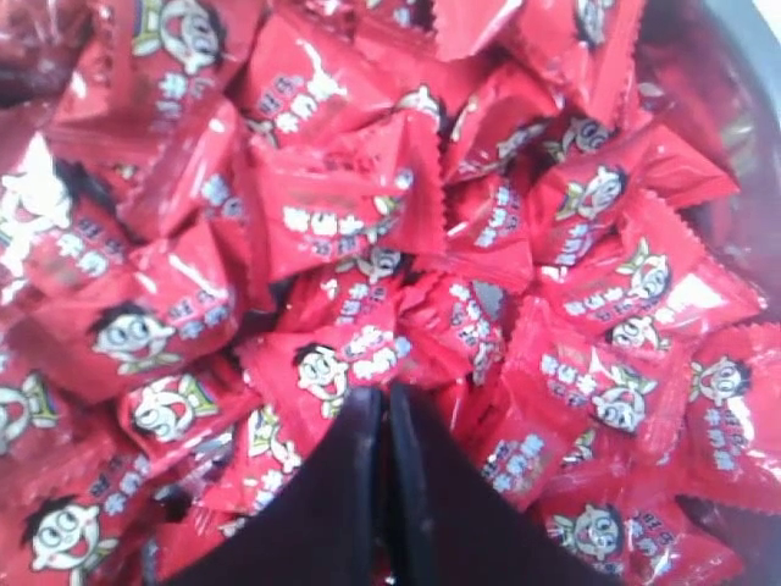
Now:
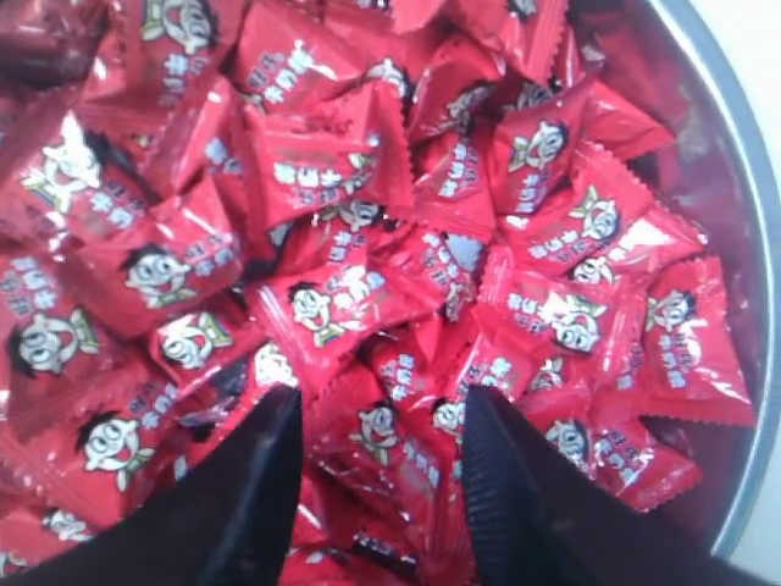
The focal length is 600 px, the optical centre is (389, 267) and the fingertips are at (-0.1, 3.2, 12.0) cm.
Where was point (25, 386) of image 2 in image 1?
out of view
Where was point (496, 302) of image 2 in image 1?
[528, 365]
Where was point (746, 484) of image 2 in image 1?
out of view
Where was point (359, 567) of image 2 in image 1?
out of view
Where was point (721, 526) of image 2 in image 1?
out of view
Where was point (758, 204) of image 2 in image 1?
out of view
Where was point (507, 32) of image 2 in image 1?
[571, 64]
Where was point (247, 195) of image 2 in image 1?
[248, 244]
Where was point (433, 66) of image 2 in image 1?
[481, 99]
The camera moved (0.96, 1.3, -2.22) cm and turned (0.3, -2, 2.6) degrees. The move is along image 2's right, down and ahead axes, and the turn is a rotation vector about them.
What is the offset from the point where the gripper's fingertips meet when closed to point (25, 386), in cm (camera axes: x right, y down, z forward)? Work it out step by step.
Same point in image 1: out of view, so can't triangulate
Estimated depth ≈ 12.3 cm
Right of the camera = (x - centre x) × depth / focal length = (25 - 389) × 12.3 / 600 = -7.5 cm
Down from the camera = (y - centre y) × depth / focal length = (386 - 267) × 12.3 / 600 = 2.4 cm
Offset = (right, down, depth) - fingertips = (-7.5, 2.4, 12.3) - (-0.1, 3.2, 12.0) = (-7.4, -0.8, 0.3) cm
Between the fingers? no
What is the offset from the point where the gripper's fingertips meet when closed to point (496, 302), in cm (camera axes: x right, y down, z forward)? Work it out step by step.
Same point in image 1: (528, 365)
Lens distortion: small
With the camera's turn undone = (528, 365) rotated by (-0.3, 2, -2.6) degrees = (555, 362)
Shift in y = 362 - 302 = 60 px
Pixels from centre = 362 - 267 = 95 px
Depth = (focal length × move down - pixels from centre × move ahead) / shift = (600 × 1.3 - 95 × (-2.22)) / 60 = (780 - (-210.9)) / 60 = 990.9 / 60 = 16.5 cm
Right of the camera = (x - centre x) × depth / focal length = (496 - 389) × 16.5 / 600 = 2.9 cm
Down from the camera = (y - centre y) × depth / focal length = (302 - 267) × 16.5 / 600 = 1.0 cm
Offset = (right, down, depth) - fingertips = (2.9, 1.0, 16.5) - (-0.1, 3.2, 12.0) = (3.0, -2.2, 4.5) cm
Between the fingers? no
